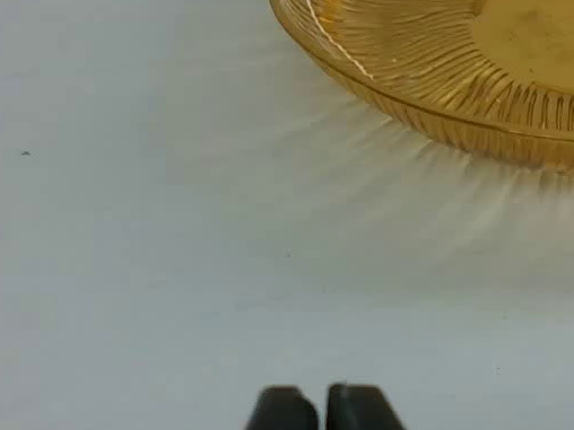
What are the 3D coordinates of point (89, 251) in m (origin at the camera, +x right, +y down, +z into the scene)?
(-0.062, 0.011, 0.320)

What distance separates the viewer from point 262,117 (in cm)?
36.2

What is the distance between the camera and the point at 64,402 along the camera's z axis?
277mm

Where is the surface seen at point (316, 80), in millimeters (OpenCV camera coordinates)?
(11, -50, 374)

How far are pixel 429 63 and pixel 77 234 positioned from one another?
137 millimetres

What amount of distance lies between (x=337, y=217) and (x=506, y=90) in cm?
7.9

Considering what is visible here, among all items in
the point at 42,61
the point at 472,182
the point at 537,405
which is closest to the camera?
the point at 537,405

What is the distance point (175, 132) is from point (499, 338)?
0.470 ft

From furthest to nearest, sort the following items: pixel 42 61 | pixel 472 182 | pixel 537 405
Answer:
1. pixel 42 61
2. pixel 472 182
3. pixel 537 405

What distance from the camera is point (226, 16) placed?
0.415 meters

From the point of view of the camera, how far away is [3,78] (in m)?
0.399

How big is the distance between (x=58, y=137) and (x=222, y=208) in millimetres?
76

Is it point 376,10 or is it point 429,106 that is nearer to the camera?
point 429,106

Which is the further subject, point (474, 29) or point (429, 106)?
point (474, 29)

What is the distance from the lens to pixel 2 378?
0.936 feet

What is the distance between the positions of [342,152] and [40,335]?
4.54 inches

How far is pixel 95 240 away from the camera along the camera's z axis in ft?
1.059

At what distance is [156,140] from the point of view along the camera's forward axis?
358 millimetres

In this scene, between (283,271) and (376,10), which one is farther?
(376,10)

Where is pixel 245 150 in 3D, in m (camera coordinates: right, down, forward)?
(-0.014, -0.022, 0.348)

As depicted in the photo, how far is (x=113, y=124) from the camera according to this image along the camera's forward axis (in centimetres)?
36.8

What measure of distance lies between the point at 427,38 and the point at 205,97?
84 millimetres

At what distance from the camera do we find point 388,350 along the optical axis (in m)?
0.277
